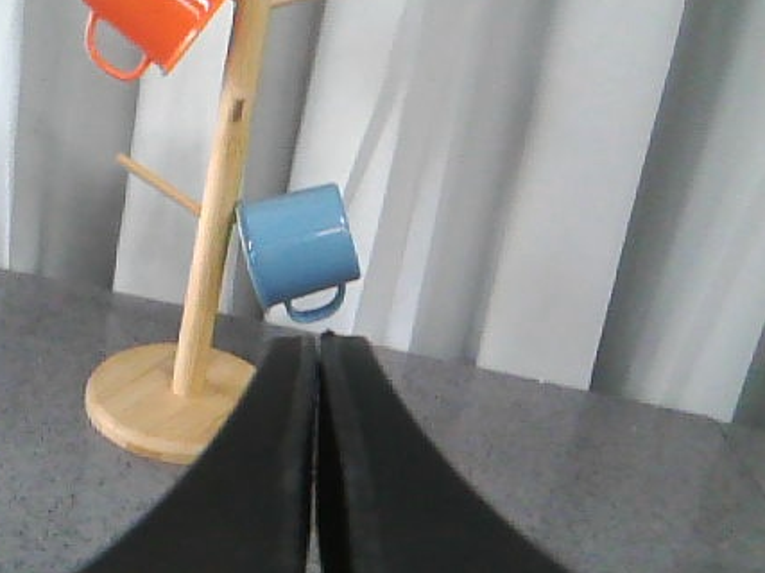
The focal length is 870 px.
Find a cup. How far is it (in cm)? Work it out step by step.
Position in the image: (294, 235)
Edges: (250, 268), (353, 242)
Span in the image = √((353 − 250)² + (268 − 242)²) = 106 px
True span ≈ 6.6 cm
Distance = focal length × true span / span in the image = 870 × 6.6 / 106 = 54.2 cm
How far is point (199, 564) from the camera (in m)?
0.065
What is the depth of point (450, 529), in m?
0.071
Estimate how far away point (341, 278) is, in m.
0.559
